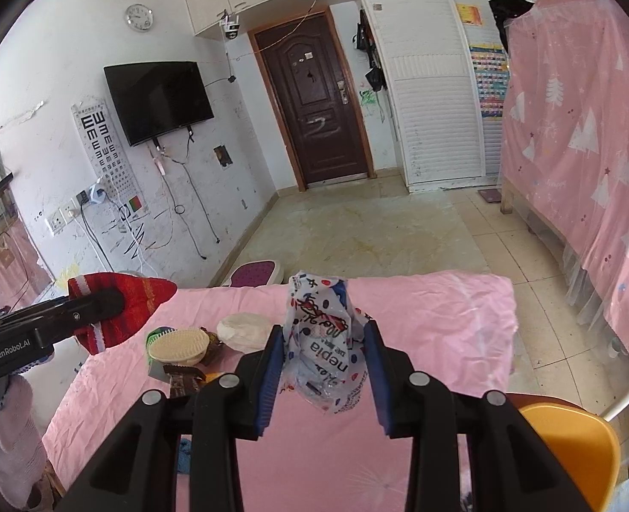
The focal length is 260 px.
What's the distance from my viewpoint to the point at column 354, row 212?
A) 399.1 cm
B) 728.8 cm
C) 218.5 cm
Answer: C
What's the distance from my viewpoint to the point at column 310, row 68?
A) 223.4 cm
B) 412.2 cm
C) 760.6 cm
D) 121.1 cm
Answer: A
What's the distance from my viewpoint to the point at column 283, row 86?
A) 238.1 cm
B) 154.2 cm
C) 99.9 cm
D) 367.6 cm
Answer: A
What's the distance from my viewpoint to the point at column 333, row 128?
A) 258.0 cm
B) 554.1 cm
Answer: A
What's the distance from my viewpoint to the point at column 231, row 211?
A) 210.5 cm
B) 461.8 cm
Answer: A
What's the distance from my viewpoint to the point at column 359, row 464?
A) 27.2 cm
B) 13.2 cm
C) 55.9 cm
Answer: B
